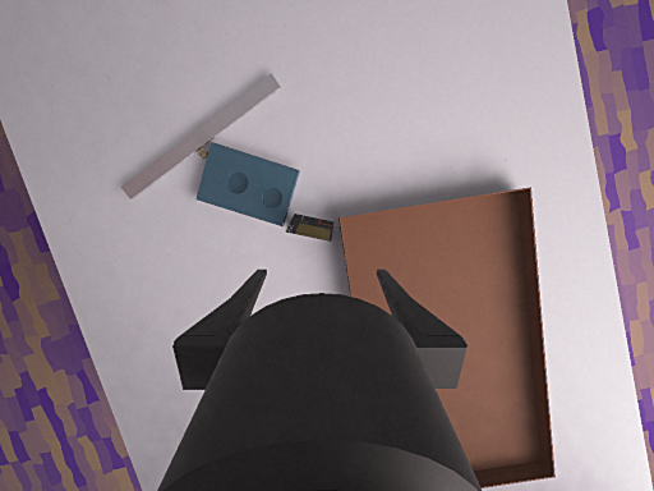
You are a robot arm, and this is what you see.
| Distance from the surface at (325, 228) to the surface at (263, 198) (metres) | 0.083 |
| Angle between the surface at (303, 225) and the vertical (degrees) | 23 |
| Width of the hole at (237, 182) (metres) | 0.026 |
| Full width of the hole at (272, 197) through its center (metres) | 0.024 |
